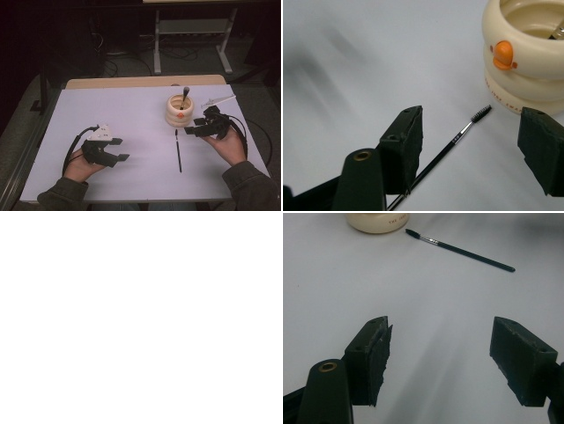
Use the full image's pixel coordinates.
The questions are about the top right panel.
Would you mind estimating how wide the orange beak at <502, 54> is?

13 mm

Please tell me how long the orange beak at <502, 54> is.

20 mm

Which one's nearer, the thin black spoolie brush at <451, 145> or the orange beak at <502, 54>?

the orange beak

